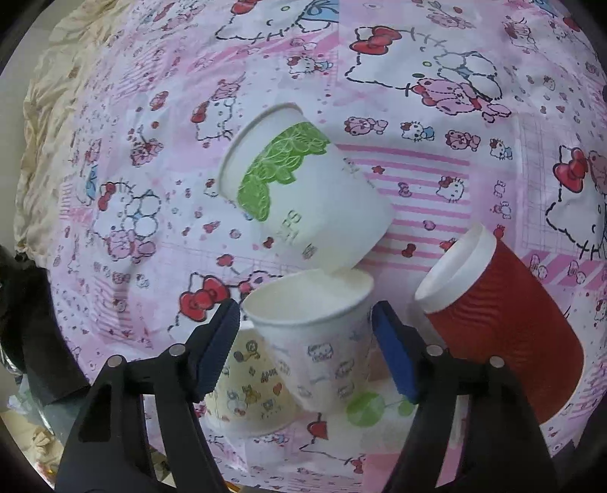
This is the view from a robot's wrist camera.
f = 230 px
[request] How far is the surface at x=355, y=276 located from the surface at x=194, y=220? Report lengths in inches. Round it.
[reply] 6in
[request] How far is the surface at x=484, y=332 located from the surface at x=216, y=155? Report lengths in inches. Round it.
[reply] 9in
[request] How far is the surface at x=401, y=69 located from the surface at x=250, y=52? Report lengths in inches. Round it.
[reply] 6in
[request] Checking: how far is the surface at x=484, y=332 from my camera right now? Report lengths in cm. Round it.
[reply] 8cm
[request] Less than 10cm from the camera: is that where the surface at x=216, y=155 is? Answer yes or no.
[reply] no
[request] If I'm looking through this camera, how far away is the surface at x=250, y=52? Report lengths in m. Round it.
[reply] 0.17m
